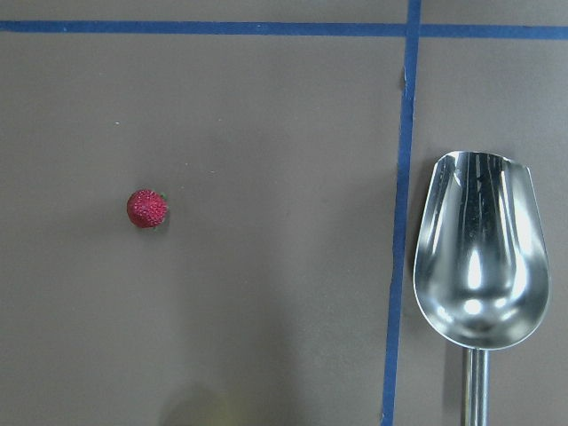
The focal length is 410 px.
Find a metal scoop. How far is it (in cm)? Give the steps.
Pixel: (479, 257)
Edges: (414, 288), (549, 288)
Apparent size = 549 - 414 = 135 px
Physical size: about 10.2 cm
Distance from the camera = focal length * physical size / apparent size = 410 * 10.2 / 135 = 31.0 cm
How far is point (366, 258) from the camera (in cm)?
34.2
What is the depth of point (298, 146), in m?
0.339
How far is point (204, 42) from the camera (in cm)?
33.7
